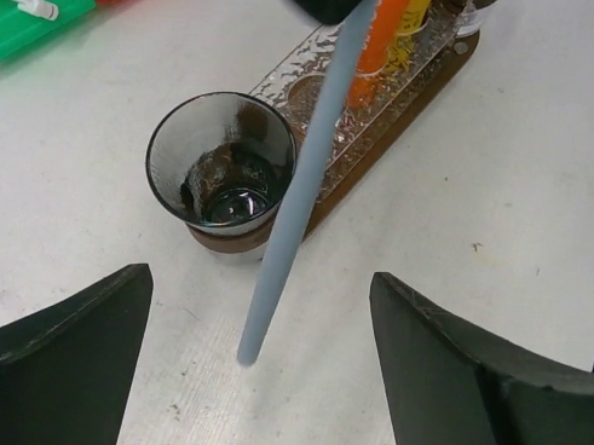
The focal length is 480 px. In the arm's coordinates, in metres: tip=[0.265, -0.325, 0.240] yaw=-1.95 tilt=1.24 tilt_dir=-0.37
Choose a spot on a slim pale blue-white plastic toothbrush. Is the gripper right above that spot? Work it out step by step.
Slim pale blue-white plastic toothbrush: pixel (297, 206)
Spot straight below the gripper: (258, 279)
Gap right in the picture ≈ 0.013 m
Gap up in the picture ≈ 0.014 m
Picture right, in the arm's axes = (cos(yaw), sin(yaw)) = (cos(-1.95), sin(-1.95)) = (-0.370, -0.929)
Picture up, in the arm's axes = (-sin(yaw), cos(yaw)) = (0.929, -0.370)
Move = gap right × picture right + gap up × picture up = 0.013 × (-0.370, -0.929) + 0.014 × (0.929, -0.370) = (0.008, -0.017) m
Goal = tip + move = (0.265, -0.325) + (0.008, -0.017) = (0.273, -0.342) m
Length of the move = √(0.008² + (-0.017)²) = 0.019 m
Lined up (within 0.02 m)? 0.019 < 0.02, so yes
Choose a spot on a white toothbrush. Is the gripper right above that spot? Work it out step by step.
White toothbrush: pixel (36, 6)
Spot straight below the gripper: (258, 279)
Gap right in the picture ≈ -0.199 m
Gap up in the picture ≈ 0.264 m
Picture right, in the arm's axes = (cos(yaw), sin(yaw)) = (cos(-1.95), sin(-1.95)) = (-0.370, -0.929)
Picture up, in the arm's axes = (-sin(yaw), cos(yaw)) = (0.929, -0.370)
Move = gap right × picture right + gap up × picture up = -0.199 × (-0.370, -0.929) + 0.264 × (0.929, -0.370) = (0.319, 0.087) m
Goal = tip + move = (0.265, -0.325) + (0.319, 0.087) = (0.584, -0.238) m
Length of the move = √(0.319² + 0.087²) = 0.331 m
Lined up (within 0.02 m)? 0.331 ≥ 0.02, so no
